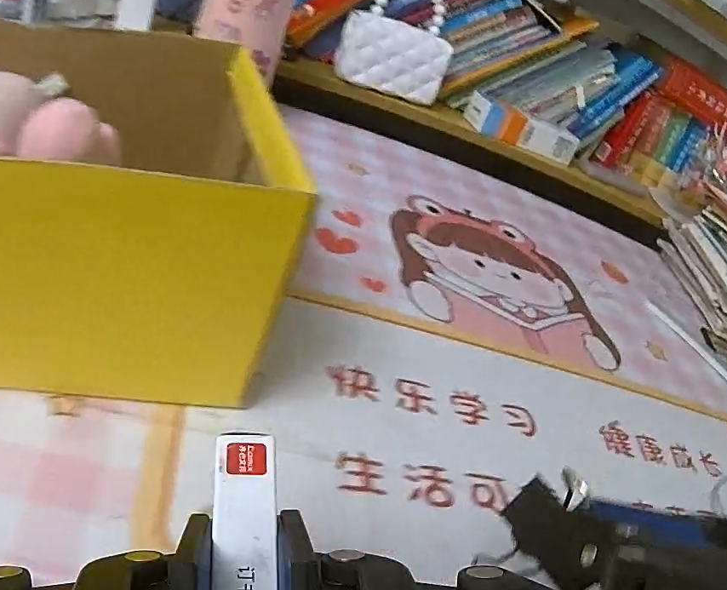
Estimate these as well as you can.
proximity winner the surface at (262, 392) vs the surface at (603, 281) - the surface at (262, 392)
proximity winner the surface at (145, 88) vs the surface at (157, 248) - the surface at (157, 248)
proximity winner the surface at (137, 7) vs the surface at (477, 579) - the surface at (477, 579)
